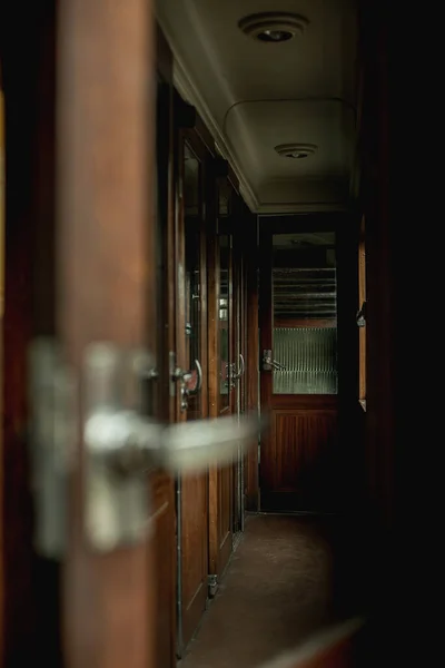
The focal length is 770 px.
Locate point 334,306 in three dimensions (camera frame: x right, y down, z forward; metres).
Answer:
(0.82, -0.20, 5.60)

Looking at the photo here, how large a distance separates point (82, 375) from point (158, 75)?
2.12 meters

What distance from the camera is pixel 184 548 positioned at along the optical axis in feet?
9.41

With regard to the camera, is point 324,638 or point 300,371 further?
point 300,371

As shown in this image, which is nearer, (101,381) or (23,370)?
(101,381)

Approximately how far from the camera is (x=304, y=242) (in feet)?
19.1

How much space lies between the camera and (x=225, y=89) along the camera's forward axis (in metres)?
3.80

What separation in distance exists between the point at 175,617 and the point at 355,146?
2.90 meters

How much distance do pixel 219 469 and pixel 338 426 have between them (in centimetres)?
203

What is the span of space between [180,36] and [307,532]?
10.6 ft

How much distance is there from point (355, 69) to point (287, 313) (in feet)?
8.12

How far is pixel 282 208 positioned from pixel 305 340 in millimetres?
1009

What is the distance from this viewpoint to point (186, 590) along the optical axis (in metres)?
2.93

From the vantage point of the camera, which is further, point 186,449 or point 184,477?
point 184,477

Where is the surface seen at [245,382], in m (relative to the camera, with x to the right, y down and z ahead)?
(0.16, 0.33, 5.25)

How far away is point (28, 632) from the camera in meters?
0.59

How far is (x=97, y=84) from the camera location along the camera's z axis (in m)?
0.60

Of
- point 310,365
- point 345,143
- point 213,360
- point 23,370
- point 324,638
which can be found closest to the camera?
point 23,370

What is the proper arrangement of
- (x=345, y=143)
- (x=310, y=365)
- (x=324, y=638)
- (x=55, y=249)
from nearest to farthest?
(x=55, y=249), (x=324, y=638), (x=345, y=143), (x=310, y=365)

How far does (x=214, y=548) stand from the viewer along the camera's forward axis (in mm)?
3633

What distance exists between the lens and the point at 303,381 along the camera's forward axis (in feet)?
18.8

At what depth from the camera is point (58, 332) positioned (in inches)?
21.8

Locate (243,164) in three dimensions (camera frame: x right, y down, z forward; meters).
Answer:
(0.13, -1.10, 4.98)
